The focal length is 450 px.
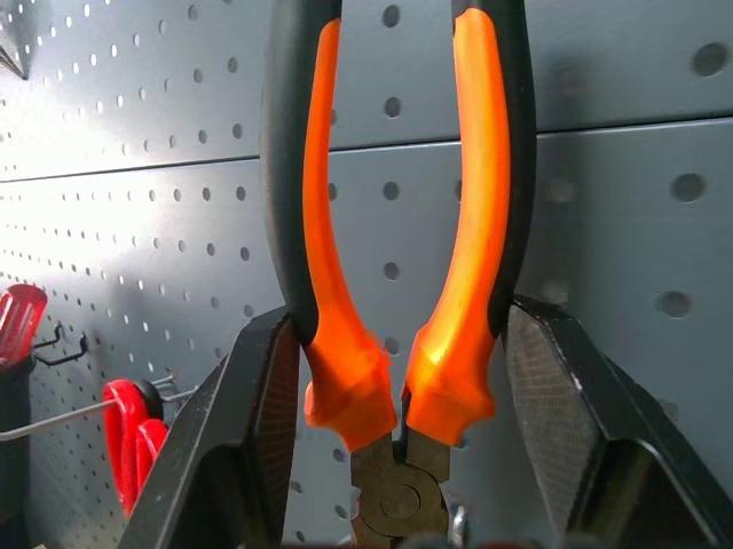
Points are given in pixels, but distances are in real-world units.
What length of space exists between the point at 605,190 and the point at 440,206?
4.2cm

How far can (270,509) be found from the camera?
6.8 cm

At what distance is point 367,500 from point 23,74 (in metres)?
0.357

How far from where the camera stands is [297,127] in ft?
0.238

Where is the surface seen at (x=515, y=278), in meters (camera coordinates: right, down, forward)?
(0.030, 0.001, 0.087)

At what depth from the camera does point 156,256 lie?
0.753 feet

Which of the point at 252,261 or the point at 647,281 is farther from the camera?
the point at 252,261

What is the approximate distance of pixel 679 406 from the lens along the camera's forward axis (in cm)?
10.1

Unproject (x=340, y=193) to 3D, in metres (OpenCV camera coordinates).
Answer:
(-0.006, -0.026, 0.146)

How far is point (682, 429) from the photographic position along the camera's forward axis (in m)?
0.102

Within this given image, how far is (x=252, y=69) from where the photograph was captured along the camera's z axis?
0.162 metres

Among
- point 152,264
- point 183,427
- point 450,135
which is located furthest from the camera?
point 152,264

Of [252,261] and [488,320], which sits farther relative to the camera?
[252,261]

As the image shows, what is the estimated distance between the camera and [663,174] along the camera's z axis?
0.094 meters

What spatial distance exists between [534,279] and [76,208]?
0.286m

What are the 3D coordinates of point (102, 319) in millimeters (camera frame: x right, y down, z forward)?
(-167, 29, 291)

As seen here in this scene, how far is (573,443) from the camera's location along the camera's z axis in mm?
66

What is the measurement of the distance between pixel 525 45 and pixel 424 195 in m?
0.056

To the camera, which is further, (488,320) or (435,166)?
(435,166)

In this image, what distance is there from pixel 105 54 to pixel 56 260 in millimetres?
171

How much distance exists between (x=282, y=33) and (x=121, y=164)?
0.200 metres

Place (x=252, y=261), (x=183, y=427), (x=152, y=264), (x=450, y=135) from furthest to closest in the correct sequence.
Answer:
1. (x=152, y=264)
2. (x=252, y=261)
3. (x=450, y=135)
4. (x=183, y=427)

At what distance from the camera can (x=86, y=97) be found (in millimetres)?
248
